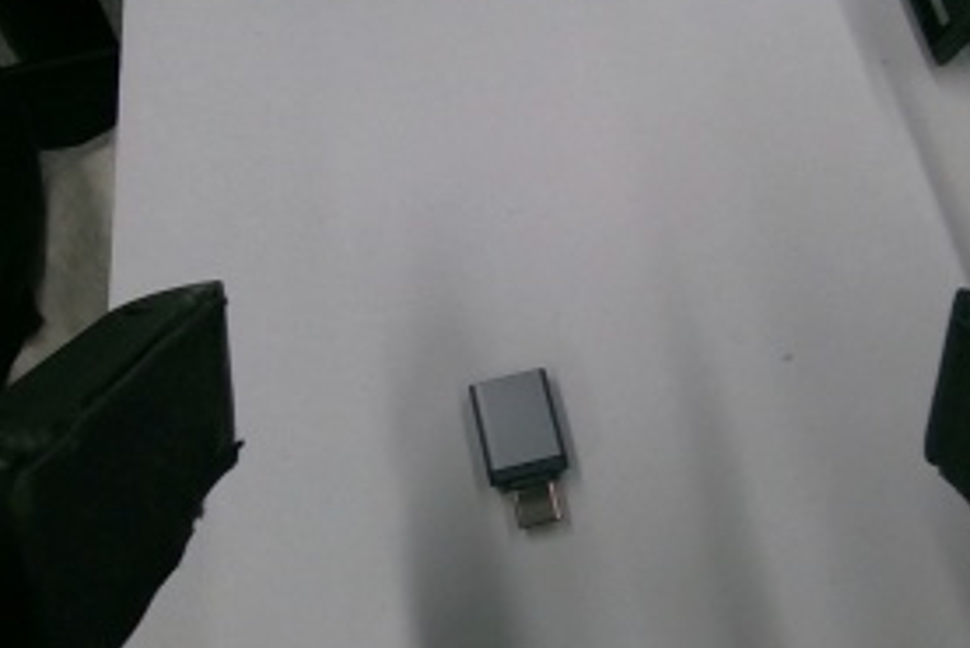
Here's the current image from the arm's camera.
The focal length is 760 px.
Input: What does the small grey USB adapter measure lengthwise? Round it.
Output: 1 inch
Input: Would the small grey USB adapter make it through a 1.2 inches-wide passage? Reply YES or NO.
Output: YES
